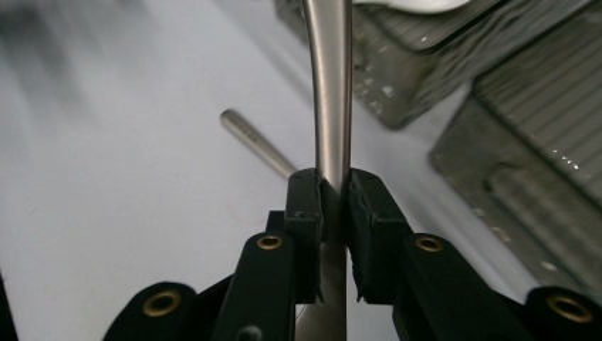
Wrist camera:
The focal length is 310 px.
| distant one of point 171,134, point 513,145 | Point 171,134. |
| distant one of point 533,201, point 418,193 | Point 418,193. |
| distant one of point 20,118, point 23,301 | Point 20,118. |
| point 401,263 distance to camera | 6.8 cm. |
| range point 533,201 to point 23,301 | 31.2 cm. |
